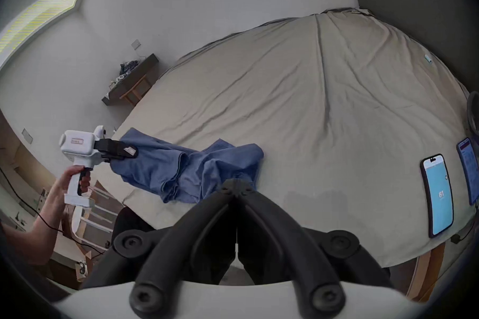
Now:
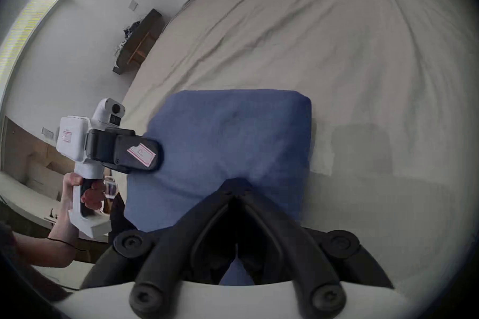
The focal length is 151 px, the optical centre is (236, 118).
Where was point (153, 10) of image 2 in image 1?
[153, 55]
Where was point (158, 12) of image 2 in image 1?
[156, 58]
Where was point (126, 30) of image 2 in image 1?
[122, 65]
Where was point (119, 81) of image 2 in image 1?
[106, 112]
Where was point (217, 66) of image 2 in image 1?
[225, 125]
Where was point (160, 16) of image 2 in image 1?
[157, 62]
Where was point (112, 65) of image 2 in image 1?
[103, 94]
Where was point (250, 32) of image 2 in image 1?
[245, 107]
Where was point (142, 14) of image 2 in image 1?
[142, 55]
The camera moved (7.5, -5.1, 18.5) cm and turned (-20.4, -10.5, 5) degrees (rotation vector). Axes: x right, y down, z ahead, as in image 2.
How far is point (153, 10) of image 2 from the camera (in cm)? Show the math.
Same point in image 1: (153, 55)
Lens distortion: too large to triangulate
Depth ≈ 128.9 cm
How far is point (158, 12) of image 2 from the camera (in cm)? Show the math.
Same point in image 1: (156, 58)
Lens distortion: too large to triangulate
Depth ≈ 133.3 cm
